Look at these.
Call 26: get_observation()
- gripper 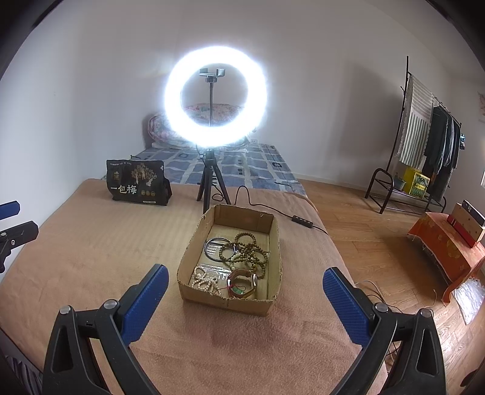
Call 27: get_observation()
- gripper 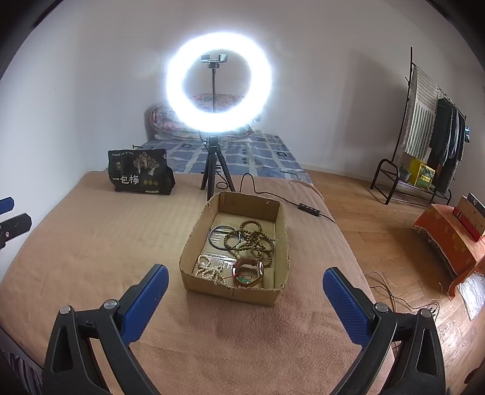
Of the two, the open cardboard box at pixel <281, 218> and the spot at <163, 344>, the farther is the open cardboard box at pixel <281, 218>.
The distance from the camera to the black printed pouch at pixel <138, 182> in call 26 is 53.3 cm.
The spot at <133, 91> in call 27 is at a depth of 80.6 cm.
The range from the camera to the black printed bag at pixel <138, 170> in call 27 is 52.0 cm.
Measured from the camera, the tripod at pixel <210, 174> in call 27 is 49.7 cm away.
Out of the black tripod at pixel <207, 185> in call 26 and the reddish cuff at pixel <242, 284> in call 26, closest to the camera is the reddish cuff.
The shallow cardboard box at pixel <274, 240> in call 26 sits 42.3 cm from the camera.
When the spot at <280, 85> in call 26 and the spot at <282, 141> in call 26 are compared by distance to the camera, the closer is the spot at <280, 85> in call 26.
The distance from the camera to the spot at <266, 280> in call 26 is 36.8 cm.
